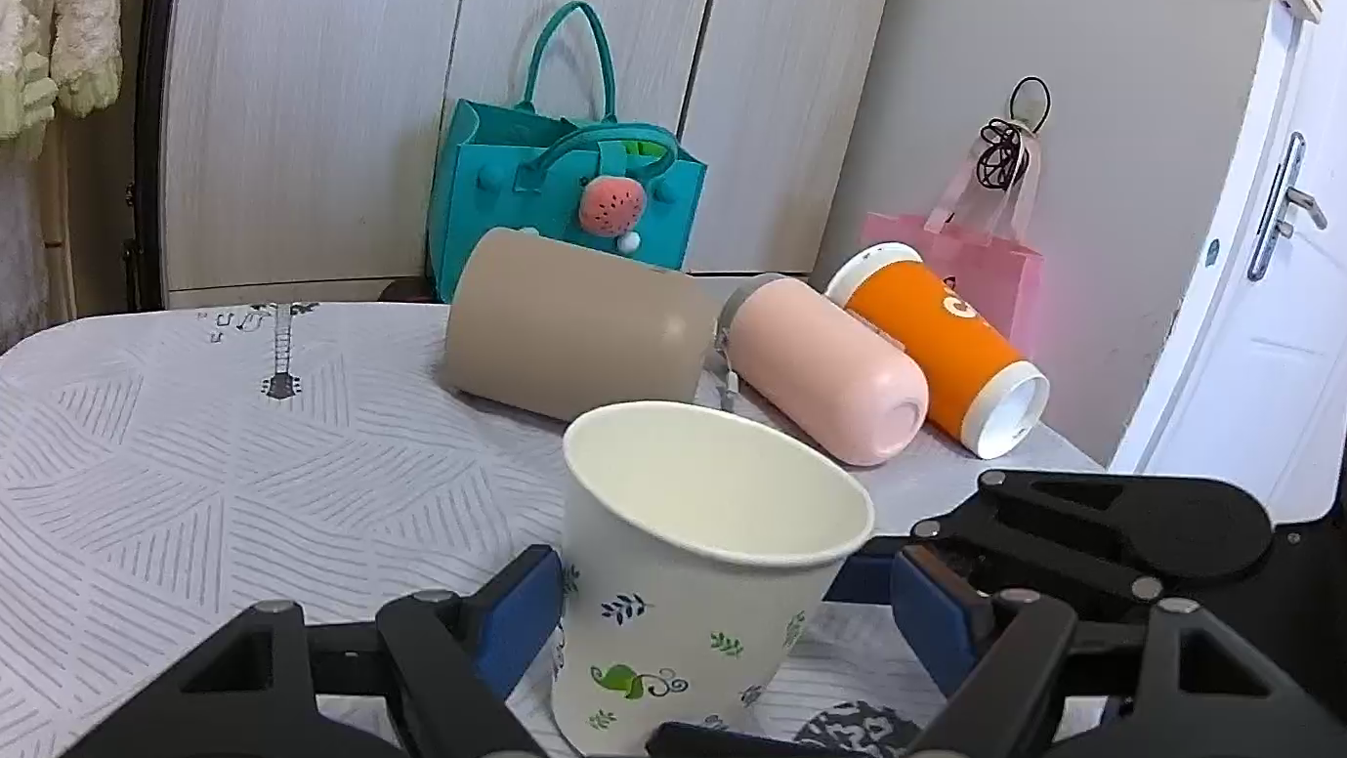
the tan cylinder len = 104 millimetres.
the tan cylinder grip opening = 72 millimetres.
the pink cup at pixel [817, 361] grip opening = 58 millimetres.
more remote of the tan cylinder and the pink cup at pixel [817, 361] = The pink cup.
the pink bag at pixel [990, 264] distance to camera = 912 millimetres.
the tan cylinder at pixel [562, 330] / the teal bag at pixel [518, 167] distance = 480 millimetres.
